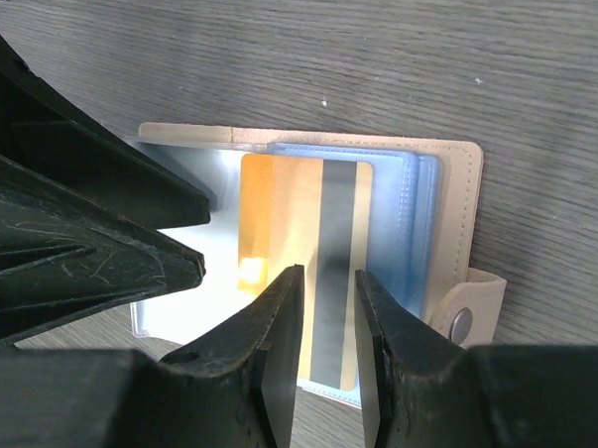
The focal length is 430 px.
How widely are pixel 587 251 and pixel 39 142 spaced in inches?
7.22

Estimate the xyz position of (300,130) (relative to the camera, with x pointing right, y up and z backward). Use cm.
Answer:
(0.1, 3.7, -16.9)

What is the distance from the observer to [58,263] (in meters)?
0.136

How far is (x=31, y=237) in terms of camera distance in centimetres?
13.0

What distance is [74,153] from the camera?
0.161 metres

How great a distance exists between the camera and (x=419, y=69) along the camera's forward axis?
0.465ft

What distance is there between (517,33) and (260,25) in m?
0.098

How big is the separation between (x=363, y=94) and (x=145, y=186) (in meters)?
0.090

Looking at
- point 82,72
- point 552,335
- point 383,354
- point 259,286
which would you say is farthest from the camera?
point 82,72

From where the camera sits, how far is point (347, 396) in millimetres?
162

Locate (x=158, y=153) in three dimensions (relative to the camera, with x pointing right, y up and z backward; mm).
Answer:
(-65, 33, -206)

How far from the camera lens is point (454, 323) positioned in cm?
13.0

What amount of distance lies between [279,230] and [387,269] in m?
0.045

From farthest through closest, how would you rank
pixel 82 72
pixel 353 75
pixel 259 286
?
pixel 82 72 > pixel 259 286 > pixel 353 75

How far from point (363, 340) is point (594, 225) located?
76 millimetres

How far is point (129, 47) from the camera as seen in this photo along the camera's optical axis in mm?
218

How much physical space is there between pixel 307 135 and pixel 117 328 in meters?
0.163

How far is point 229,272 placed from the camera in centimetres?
18.8

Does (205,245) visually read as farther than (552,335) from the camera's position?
Yes

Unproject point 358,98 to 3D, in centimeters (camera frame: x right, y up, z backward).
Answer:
(2.2, 4.5, -15.5)

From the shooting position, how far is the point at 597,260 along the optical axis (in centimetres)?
11.8

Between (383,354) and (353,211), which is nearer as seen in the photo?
(383,354)

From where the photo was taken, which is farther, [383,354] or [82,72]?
[82,72]
